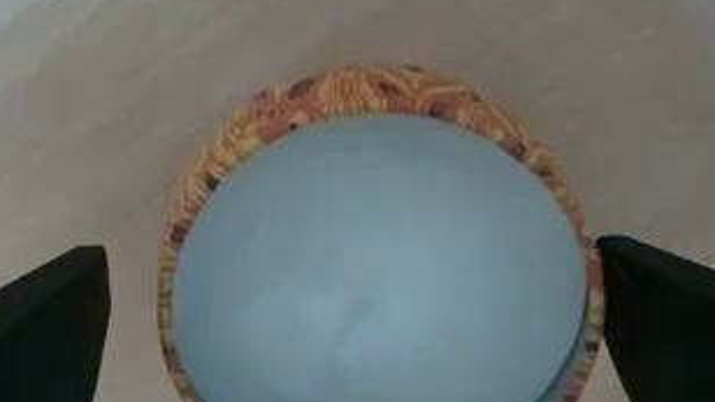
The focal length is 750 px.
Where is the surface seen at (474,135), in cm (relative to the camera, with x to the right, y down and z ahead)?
(1.4, -0.8, 9.7)

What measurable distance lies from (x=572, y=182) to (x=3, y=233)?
0.097 m

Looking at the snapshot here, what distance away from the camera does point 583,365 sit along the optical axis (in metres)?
0.106

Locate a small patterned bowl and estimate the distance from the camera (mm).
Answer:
[379,282], 100 mm

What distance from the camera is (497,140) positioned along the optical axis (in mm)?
97

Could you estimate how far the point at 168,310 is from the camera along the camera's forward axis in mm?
99

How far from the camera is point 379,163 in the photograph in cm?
9.6

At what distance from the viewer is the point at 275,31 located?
11.7 cm

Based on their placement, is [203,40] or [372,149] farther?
[203,40]

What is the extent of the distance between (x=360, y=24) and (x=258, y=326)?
0.050 m

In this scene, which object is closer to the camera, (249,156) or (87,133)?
(249,156)

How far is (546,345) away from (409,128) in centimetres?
3.4

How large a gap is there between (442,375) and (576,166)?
4.5 centimetres

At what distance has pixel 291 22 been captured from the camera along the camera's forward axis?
117mm

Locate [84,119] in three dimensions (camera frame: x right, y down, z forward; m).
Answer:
(-0.045, -0.013, 0.120)

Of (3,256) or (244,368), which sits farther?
(3,256)

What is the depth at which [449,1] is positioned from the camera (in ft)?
0.387

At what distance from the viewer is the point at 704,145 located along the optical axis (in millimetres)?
128
